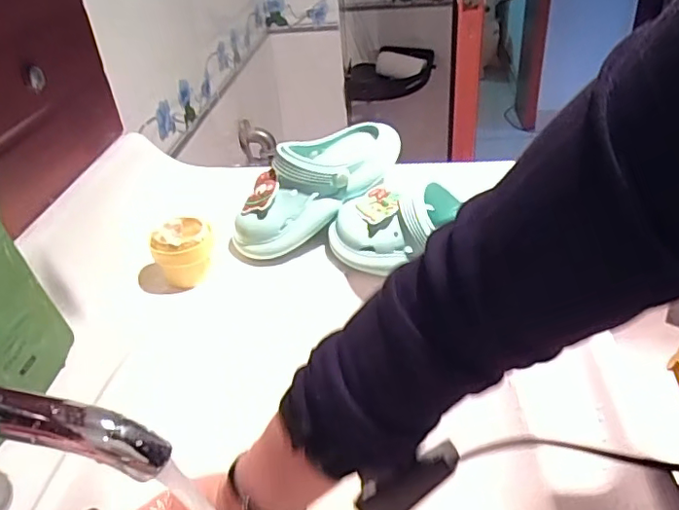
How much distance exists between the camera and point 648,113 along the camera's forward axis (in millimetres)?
191

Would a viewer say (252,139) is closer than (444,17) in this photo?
Yes

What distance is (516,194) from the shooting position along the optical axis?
0.239 m

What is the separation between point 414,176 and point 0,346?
0.431m

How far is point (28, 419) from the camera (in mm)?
261

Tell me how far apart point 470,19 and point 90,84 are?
26.22 inches

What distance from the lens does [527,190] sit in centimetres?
23.3

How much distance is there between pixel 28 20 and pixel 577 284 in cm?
45.8

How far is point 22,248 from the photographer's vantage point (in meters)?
0.457

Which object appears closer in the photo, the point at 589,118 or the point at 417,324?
the point at 589,118

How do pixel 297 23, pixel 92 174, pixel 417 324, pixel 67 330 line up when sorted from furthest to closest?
pixel 297 23 → pixel 92 174 → pixel 67 330 → pixel 417 324

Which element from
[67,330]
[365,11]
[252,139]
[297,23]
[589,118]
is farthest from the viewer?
[365,11]

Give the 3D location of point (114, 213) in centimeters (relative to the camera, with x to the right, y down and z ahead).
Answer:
(-21.8, -4.0, 54.5)

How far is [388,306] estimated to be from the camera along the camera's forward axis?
297mm

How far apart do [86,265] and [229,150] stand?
73.8 cm

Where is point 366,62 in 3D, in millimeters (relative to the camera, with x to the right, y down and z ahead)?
(85, -609, 1786)

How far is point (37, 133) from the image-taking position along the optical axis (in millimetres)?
488

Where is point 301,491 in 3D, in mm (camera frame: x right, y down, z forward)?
(-24, 149, 356)

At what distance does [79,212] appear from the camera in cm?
51.3

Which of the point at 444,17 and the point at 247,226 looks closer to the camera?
the point at 247,226

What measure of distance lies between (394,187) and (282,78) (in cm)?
86.7

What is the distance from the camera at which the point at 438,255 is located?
0.280 meters

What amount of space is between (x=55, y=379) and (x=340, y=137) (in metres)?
0.360
